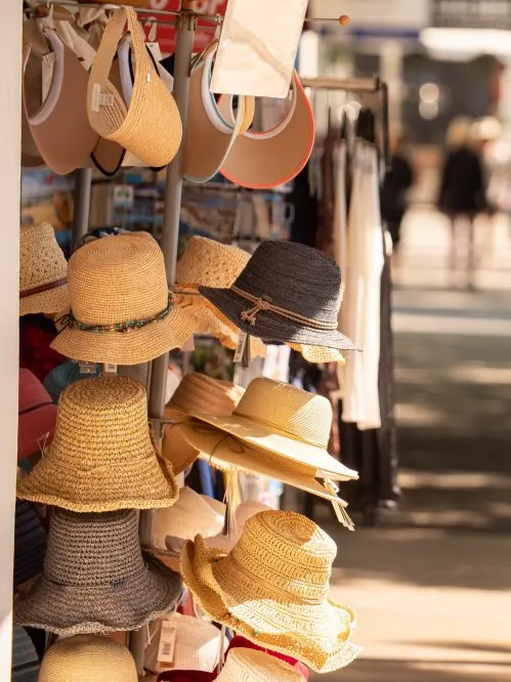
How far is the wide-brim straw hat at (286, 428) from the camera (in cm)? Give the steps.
Endpoints: (196, 415), (350, 479)
Actual size ≈ 37.7 cm
Size in pixels = √((350 − 196)² + (479 − 415)²) = 167 px
Focal length ≈ 3560 px
Depth = focal length × actual size / size in pixels = 3560 × 37.7 / 167 = 803.7 cm
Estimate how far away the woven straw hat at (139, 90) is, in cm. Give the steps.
Endpoints: (106, 23), (168, 164)
Actual size ≈ 34.7 cm
Size in pixels = √((168 − 106)² + (164 − 23)²) = 154 px
Depth = focal length × actual size / size in pixels = 3560 × 34.7 / 154 = 802.2 cm
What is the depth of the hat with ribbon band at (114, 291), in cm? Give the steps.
Endpoints: (59, 325), (196, 325)
Actual size ≈ 30.2 cm
Size in pixels = 196 − 59 = 137 px
Depth = focal length × actual size / size in pixels = 3560 × 30.2 / 137 = 784.8 cm
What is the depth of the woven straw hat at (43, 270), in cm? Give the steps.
Endpoints: (47, 223), (46, 316)
Actual size ≈ 22.9 cm
Size in pixels = √((47 − 46)² + (316 − 223)²) = 93 px
Depth = focal length × actual size / size in pixels = 3560 × 22.9 / 93 = 876.6 cm
